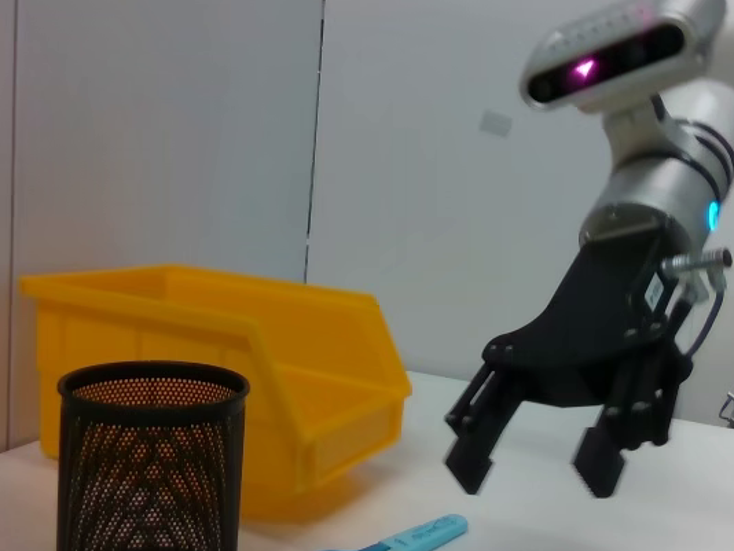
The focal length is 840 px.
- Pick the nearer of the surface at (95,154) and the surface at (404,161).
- That's the surface at (95,154).
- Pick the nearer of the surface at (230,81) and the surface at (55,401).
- That's the surface at (55,401).
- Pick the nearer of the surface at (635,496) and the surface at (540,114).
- That's the surface at (635,496).
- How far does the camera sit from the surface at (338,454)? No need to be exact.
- The camera is 49 cm from the surface at (338,454).
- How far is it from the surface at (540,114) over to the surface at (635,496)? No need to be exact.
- About 40 cm apart.
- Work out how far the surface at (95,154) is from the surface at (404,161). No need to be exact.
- Roughly 36 cm.
